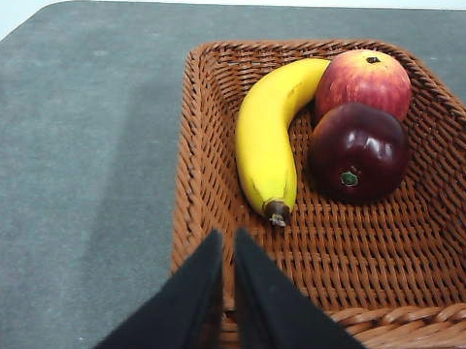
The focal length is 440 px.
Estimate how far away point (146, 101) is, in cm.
42.9
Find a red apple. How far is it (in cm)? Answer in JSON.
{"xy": [362, 81], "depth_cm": 31.6}
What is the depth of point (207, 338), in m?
0.092
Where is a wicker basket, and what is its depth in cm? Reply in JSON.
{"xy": [203, 146], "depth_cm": 26.2}
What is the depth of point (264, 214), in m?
0.252
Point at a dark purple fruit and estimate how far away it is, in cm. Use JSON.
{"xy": [358, 150], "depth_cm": 26.9}
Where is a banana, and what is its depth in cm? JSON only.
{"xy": [265, 137], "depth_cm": 29.0}
